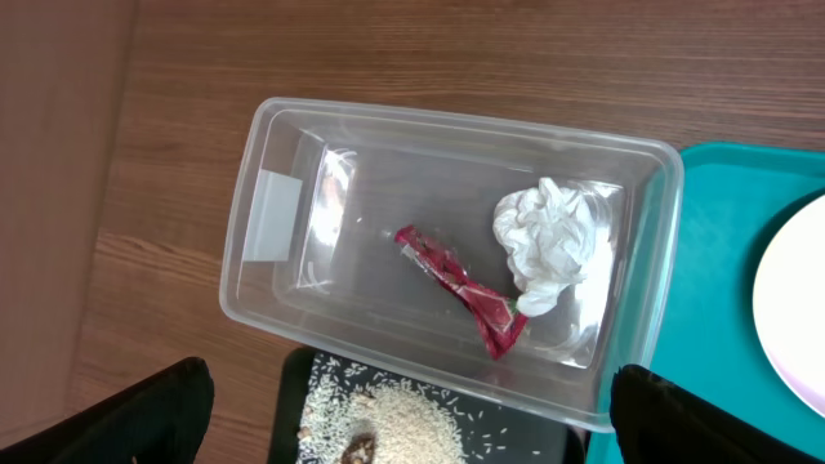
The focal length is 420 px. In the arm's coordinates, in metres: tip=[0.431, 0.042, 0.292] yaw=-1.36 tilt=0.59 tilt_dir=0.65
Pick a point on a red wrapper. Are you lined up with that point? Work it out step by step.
Red wrapper: at (499, 321)
Where the gripper would land: (499, 296)
Error right in the image ≈ 0.000 m
Error up in the image ≈ -0.021 m
Image right, in the arm's axes = (cos(yaw), sin(yaw)) = (cos(-1.36), sin(-1.36)) = (0.209, -0.978)
Image up, in the arm's axes = (-sin(yaw), cos(yaw)) = (0.978, 0.209)
Move = error right × image right + error up × image up = 0.000 × (0.209, -0.978) + (-0.021) × (0.978, 0.209) = (-0.021, -0.004) m
Target = tip + move = (0.431, 0.042) + (-0.021, -0.004) = (0.410, 0.038) m
Distance to move = √((-0.021)² + (-0.004)²) = 0.021 m
Lined up (within 0.02 m)? 0.021 ≥ 0.02, so no
